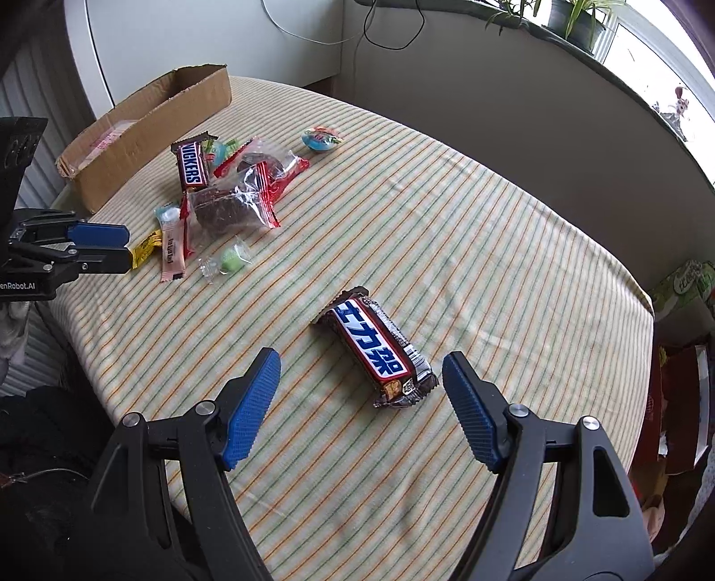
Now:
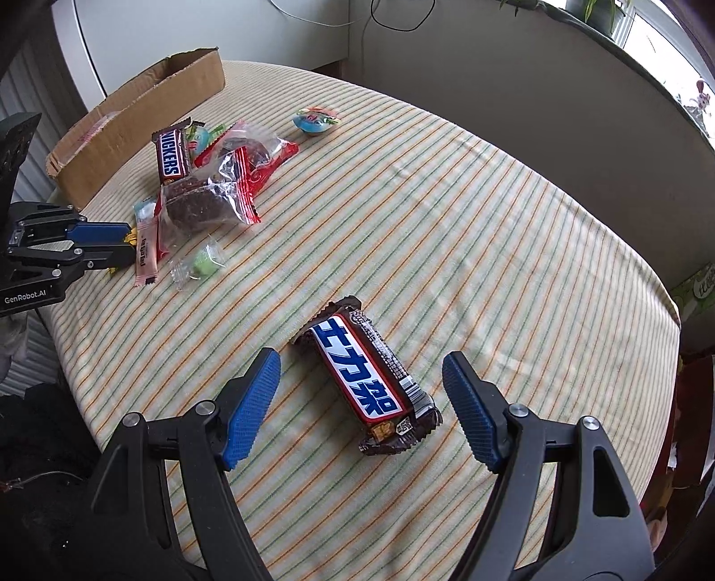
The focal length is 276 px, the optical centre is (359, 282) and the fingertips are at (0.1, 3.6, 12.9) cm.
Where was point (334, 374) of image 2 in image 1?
[352, 343]
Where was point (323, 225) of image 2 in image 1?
[333, 230]
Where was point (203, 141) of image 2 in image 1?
[220, 154]
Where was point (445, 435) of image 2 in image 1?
[442, 397]
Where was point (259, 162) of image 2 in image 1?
[278, 176]
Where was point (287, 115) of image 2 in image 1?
[294, 132]
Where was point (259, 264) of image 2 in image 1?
[281, 261]
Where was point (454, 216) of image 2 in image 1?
[441, 222]
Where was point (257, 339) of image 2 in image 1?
[282, 322]
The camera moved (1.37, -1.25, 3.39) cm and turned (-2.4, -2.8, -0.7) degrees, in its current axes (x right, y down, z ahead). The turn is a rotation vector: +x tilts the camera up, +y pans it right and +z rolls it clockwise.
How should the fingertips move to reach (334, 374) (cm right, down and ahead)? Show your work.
Same point in image 1: (352, 343)
Lens distortion: small
With the camera's turn undone = (352, 343) rotated by (2.4, 2.8, 0.7) degrees = (365, 331)
Shift in y = 331 − 374 = -43 px
Pixels from centre = 331 − 282 = 49 px
Depth = (focal length × move down − pixels from centre × move ahead) / shift = (276 × (-1.25) − 49 × 3.39) / (-43) = (-345 − 166.11) / (-43) = -511.11 / (-43) = 11.9 cm
Right of the camera = (x − centre x) × depth / focal length = (334 − 359) × 11.9 / 276 = -1.1 cm
Down from the camera = (y − centre y) × depth / focal length = (374 − 282) × 11.9 / 276 = 4.0 cm
Offset = (right, down, depth) − fingertips = (-1.1, 4.0, 11.9) − (0.1, 3.6, 12.9) = (-1.2, 0.4, -1.0) cm
Would closing now pinch that exact spot? yes
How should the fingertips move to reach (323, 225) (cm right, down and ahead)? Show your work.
Same point in image 1: (333, 230)
Lens distortion: small
With the camera's turn undone = (333, 230) rotated by (2.4, 2.8, 0.7) degrees = (347, 218)
Shift in x = 347 − 323 = 24 px
Pixels from centre = 347 − 359 = -12 px
Depth = (focal length × move right − pixels from centre × move ahead) / shift = (276 × 1.37 − (-12) × 3.39) / 24 = (378.12 − (-40.68)) / 24 = 418.8 / 24 = 17.4 cm
Right of the camera = (x − centre x) × depth / focal length = (323 − 359) × 17.4 / 276 = -2.3 cm
Down from the camera = (y − centre y) × depth / focal length = (225 − 282) × 17.4 / 276 = -3.6 cm
Offset = (right, down, depth) − fingertips = (-2.3, -3.6, 17.4) − (0.1, 3.6, 12.9) = (-2.4, -7.2, 4.5) cm
Would closing now pinch that exact spot? no
